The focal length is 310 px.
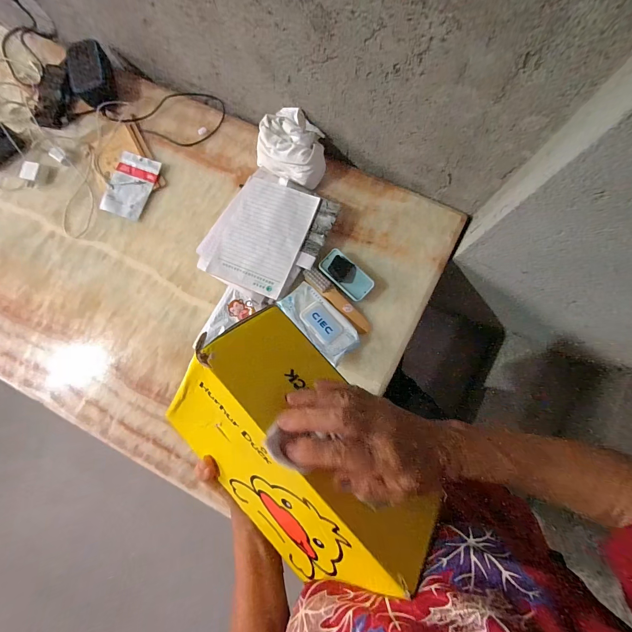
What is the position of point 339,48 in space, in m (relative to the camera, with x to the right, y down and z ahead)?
(0.041, -0.455, 0.536)

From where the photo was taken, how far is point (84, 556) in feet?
5.626

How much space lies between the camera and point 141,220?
0.812m

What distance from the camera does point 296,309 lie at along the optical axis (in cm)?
71.0

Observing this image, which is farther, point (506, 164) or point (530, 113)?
point (506, 164)

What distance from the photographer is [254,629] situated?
0.330 metres

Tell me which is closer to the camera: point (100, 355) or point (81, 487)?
point (100, 355)

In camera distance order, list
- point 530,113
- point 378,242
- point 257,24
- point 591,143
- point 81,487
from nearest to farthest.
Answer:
point 591,143
point 530,113
point 257,24
point 378,242
point 81,487

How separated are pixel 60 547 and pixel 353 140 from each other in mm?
2348

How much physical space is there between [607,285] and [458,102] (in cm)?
43.0

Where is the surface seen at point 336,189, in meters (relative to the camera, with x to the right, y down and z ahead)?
(0.050, -0.316, 0.783)

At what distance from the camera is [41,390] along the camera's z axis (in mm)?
777

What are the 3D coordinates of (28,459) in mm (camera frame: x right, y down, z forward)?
(-1403, 700, 1533)

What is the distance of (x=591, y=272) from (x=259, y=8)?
753 mm

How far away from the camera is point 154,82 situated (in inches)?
34.26

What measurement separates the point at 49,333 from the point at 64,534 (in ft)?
5.133

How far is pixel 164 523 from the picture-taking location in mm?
1948

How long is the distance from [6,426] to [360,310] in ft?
5.613

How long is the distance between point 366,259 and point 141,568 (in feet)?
7.386

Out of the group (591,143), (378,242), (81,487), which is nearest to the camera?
(591,143)

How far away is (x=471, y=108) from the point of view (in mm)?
520

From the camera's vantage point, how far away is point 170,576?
1.865 m

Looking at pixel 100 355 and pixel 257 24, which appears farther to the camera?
pixel 100 355
